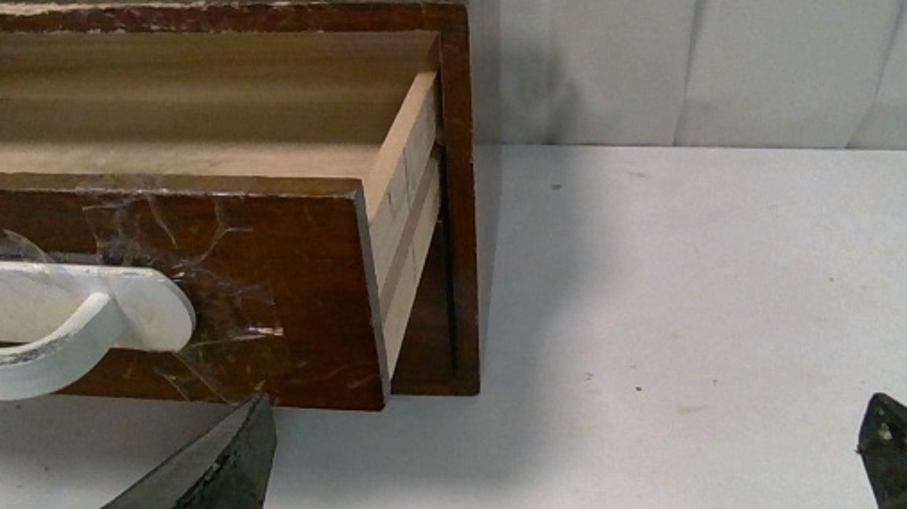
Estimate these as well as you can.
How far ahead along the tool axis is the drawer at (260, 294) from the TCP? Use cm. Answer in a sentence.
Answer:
The gripper's remaining advance to be level with the drawer at (260, 294) is 9.2 cm.
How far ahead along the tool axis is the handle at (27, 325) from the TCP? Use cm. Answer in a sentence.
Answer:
The gripper's remaining advance to be level with the handle at (27, 325) is 9.5 cm.
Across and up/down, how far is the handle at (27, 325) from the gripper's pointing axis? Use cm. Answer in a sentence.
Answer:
Aligning the claw with the handle at (27, 325) in gripper coordinates takes 14.7 cm left and 5.5 cm down.
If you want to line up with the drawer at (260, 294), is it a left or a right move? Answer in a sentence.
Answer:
The drawer at (260, 294) lies to the gripper's left.
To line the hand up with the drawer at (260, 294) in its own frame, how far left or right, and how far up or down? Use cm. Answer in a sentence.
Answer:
To center the drawer at (260, 294) on the tool axis, the gripper moves 7.4 cm left and 4.2 cm down.
